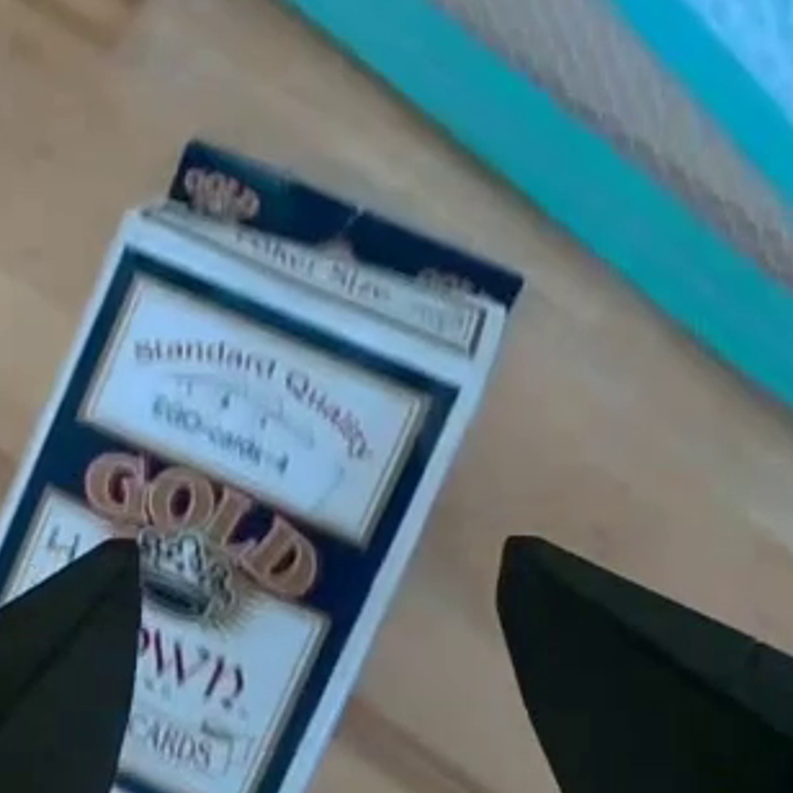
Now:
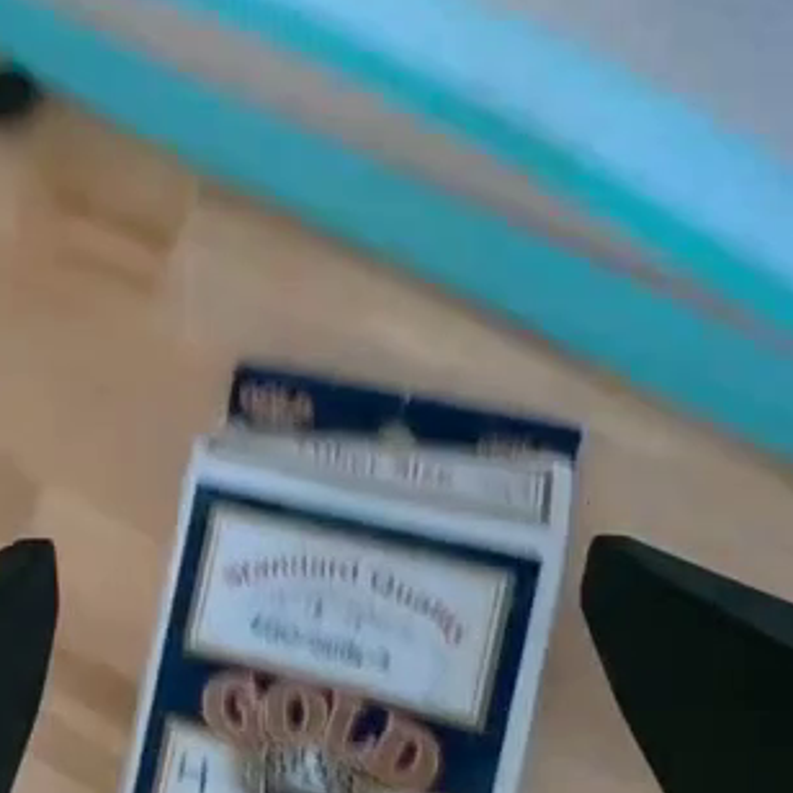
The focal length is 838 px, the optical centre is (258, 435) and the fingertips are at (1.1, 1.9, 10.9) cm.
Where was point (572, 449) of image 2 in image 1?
[509, 298]
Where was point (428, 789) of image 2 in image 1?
[300, 597]
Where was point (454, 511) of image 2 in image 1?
[384, 328]
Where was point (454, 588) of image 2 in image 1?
[367, 402]
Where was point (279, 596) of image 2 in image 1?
[188, 380]
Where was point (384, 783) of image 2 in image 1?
[258, 584]
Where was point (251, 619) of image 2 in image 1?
[153, 399]
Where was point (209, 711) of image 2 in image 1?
[92, 487]
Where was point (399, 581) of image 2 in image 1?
[314, 386]
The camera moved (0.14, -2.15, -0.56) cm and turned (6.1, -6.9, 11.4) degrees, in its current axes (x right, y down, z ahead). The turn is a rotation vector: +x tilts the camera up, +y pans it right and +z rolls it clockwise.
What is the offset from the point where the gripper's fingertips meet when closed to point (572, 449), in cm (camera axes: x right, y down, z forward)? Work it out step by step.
Match in image 1: (509, 298)
Lens distortion: small
Without the rotation = (509, 298) rotated by (-6.1, 6.9, -11.4) degrees = (594, 326)
Parallax in y = 326 - 449 = -123 px
Pixels from centre = 326 - 435 = -109 px
Depth = (focal length * move down - pixels from centre * move ahead) / parallax = (838 * (-2.15) - (-109) * (-0.56)) / (-123) = (-1801.7 - 61.04) / (-123) = -1862.74 / (-123) = 15.1 cm
Right of the camera = (x - centre x) * depth / focal length = (572 - 258) * 15.1 / 838 = 5.7 cm
Down from the camera = (y - centre y) * depth / focal length = (449 - 435) * 15.1 / 838 = 0.3 cm
From the fingertips = (right, down, depth) - fingertips = (5.7, 0.3, 15.1) - (1.1, 1.9, 10.9) = (4.6, -1.6, 4.2) cm
If I closed now, would that point be between the fingertips? no
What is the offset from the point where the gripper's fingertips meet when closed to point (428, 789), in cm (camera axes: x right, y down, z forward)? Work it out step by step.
Match in image 1: (300, 597)
Lens distortion: small
Without the rotation = (300, 597) rotated by (-6.1, 6.9, -11.4) degrees = (446, 672)
Parallax in y = 672 - 789 = -117 px
Pixels from centre = 672 - 435 = 237 px
Depth = (focal length * move down - pixels from centre * move ahead) / parallax = (838 * (-2.15) - 237 * (-0.56)) / (-117) = (-1801.7 - (-132.72)) / (-117) = -1668.98 / (-117) = 14.3 cm
Right of the camera = (x - centre x) * depth / focal length = (428 - 258) * 14.3 / 838 = 2.9 cm
Down from the camera = (y - centre y) * depth / focal length = (789 - 435) * 14.3 / 838 = 6.0 cm
From the fingertips = (right, down, depth) - fingertips = (2.9, 6.0, 14.3) - (1.1, 1.9, 10.9) = (1.8, 4.1, 3.4) cm
If I closed now, would that point be between the fingertips? no
